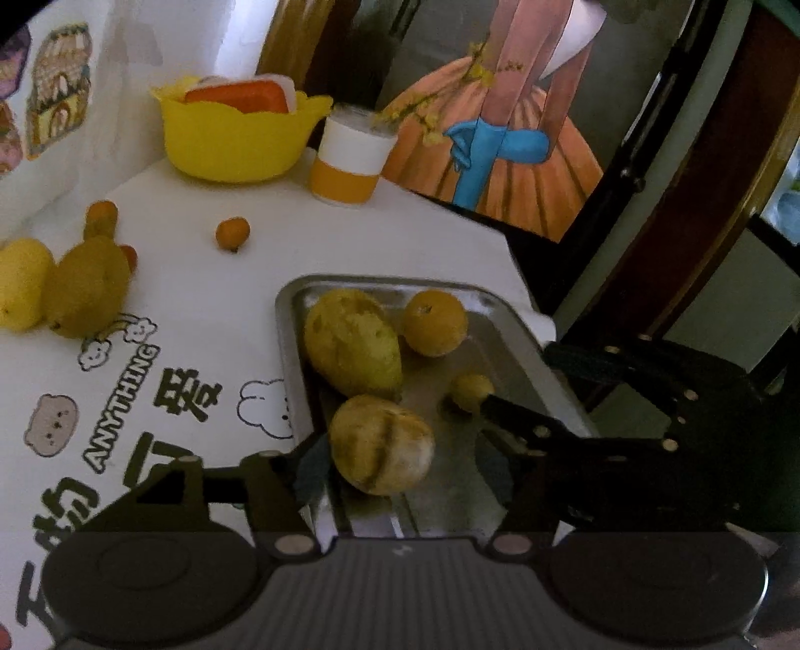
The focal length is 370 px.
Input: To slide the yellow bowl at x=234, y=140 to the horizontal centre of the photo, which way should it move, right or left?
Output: right
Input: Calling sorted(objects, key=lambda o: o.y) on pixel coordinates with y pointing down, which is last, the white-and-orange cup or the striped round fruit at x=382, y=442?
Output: the striped round fruit
